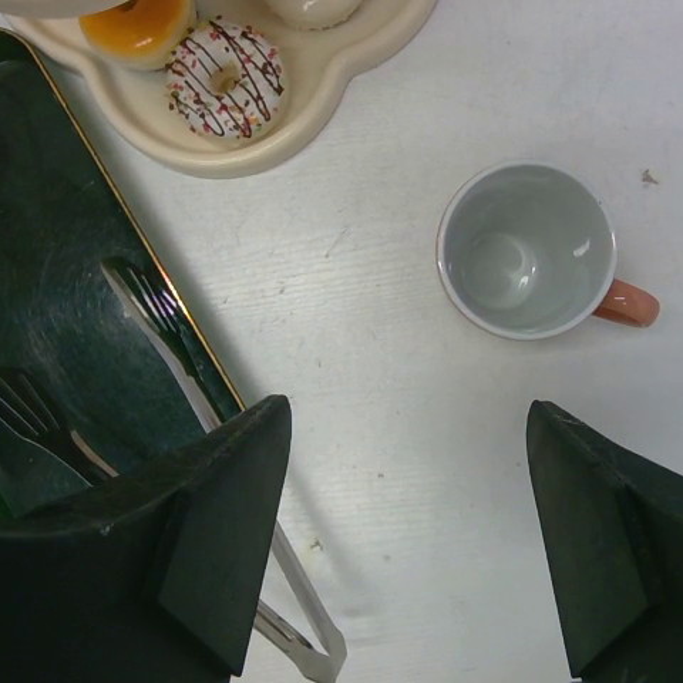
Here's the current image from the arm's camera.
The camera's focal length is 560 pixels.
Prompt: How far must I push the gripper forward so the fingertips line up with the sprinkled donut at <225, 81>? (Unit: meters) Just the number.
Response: 0.240

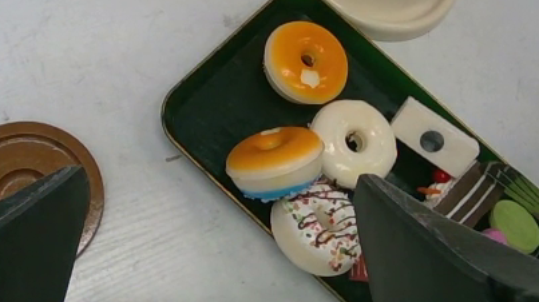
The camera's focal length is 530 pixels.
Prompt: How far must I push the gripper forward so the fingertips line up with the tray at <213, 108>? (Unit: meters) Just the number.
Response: 0.187

